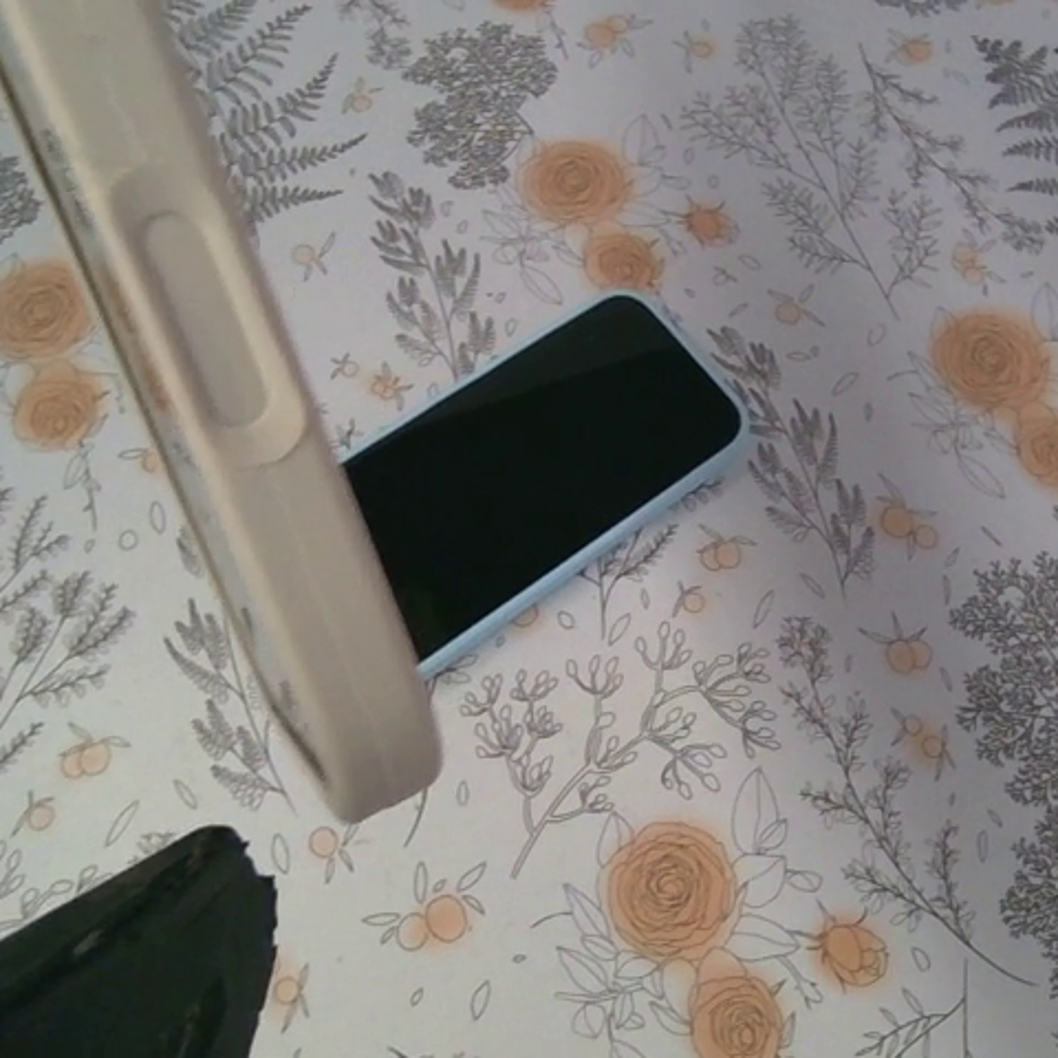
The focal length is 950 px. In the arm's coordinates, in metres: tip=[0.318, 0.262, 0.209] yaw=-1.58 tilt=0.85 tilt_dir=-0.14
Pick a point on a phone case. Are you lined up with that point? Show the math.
Phone case: at (84, 60)
Spot straight below the gripper: (608, 911)
Error right in the image ≈ -0.056 m
Error up in the image ≈ 0.062 m
Image right, in the arm's axes = (cos(yaw), sin(yaw)) = (cos(-1.58), sin(-1.58)) = (-0.009, -1.000)
Image up, in the arm's axes = (-sin(yaw), cos(yaw)) = (1.000, -0.009)
Move = error right · image right + error up · image up = -0.056 · (-0.009, -1.000) + 0.062 · (1.000, -0.009) = (0.063, 0.055) m
New position = tip + move = (0.318, 0.262) + (0.063, 0.055) = (0.381, 0.317) m
Distance to move = √(0.063² + 0.055²) = 0.084 m
Lined up (within 0.02 m)? 0.084 ≥ 0.02, so no
